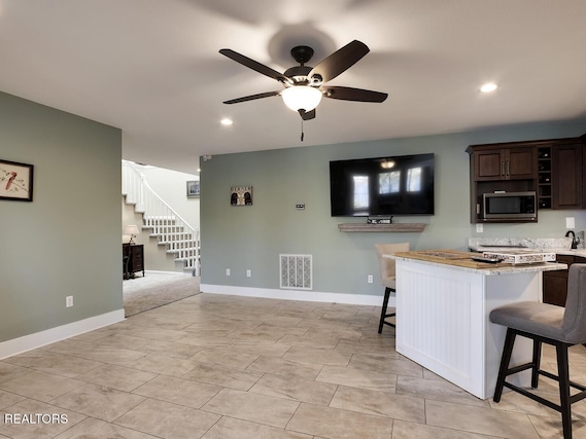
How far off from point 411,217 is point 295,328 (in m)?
2.31

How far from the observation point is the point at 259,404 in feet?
7.30

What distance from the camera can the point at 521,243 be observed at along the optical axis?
408cm

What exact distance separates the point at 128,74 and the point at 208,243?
3.54 metres

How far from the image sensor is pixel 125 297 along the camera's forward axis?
18.1ft

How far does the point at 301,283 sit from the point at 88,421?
3.42 metres

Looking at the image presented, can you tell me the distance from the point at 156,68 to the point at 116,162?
83.6 inches

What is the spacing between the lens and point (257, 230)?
5.48 m

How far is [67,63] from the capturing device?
2.52 m

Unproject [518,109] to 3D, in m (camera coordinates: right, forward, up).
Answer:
(2.48, 3.41, 1.21)

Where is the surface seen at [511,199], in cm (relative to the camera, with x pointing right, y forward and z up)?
(279, 397, 25)

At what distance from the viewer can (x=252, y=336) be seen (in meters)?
3.55

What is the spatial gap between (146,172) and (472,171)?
861cm

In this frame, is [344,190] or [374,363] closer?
[374,363]

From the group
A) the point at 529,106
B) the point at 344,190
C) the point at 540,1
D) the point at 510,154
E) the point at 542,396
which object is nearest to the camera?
the point at 540,1

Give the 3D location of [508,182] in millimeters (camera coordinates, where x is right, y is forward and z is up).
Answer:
(2871, 4144, 493)

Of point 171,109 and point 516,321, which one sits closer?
point 516,321

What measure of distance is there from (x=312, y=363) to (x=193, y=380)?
3.31 ft

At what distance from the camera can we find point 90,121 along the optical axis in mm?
3892

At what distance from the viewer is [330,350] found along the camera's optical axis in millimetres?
3118

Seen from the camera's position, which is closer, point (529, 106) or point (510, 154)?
point (529, 106)

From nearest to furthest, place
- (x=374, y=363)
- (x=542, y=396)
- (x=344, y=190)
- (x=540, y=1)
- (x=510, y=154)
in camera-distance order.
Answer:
(x=540, y=1) < (x=542, y=396) < (x=374, y=363) < (x=510, y=154) < (x=344, y=190)

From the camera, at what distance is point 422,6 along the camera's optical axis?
71.1 inches
